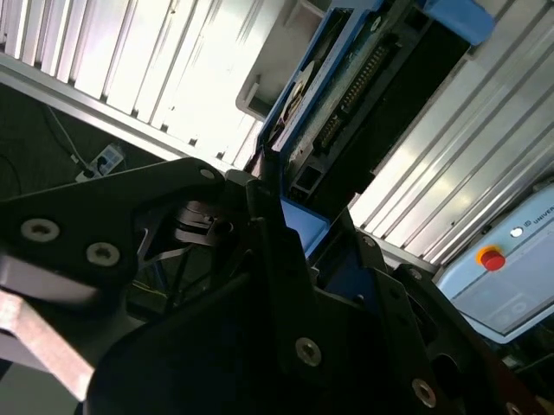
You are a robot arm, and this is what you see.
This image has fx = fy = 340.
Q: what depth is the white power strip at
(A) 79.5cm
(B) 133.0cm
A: (B) 133.0cm
